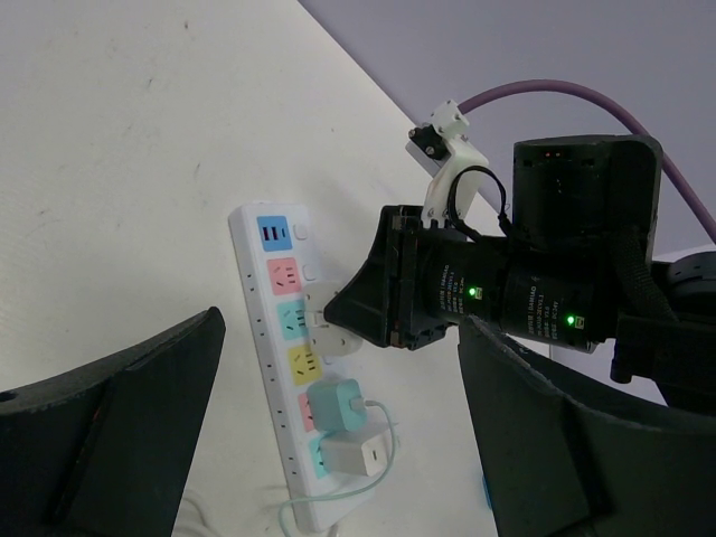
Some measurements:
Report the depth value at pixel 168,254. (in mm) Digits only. 370
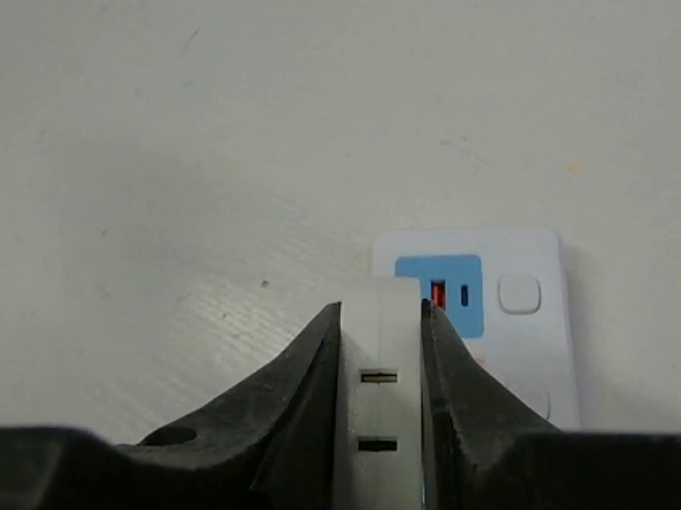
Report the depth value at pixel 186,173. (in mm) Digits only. 329
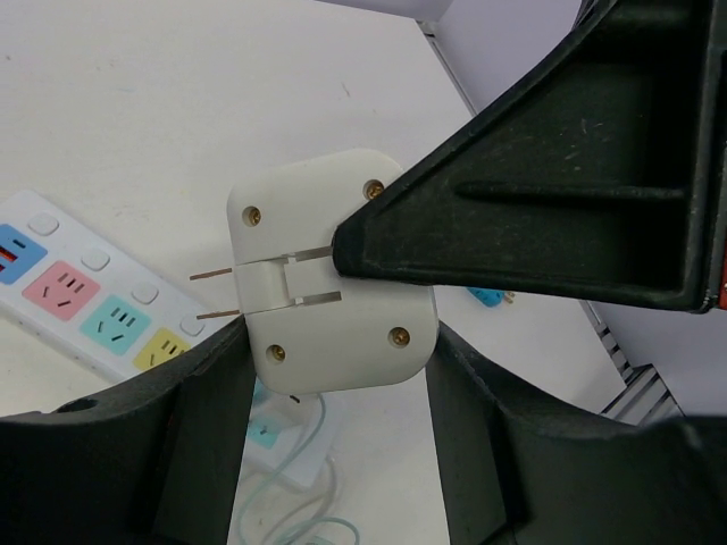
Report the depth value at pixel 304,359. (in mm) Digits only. 129
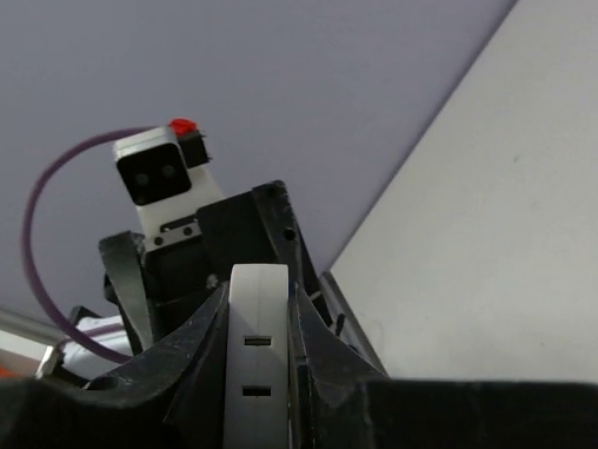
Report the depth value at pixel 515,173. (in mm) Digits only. 576
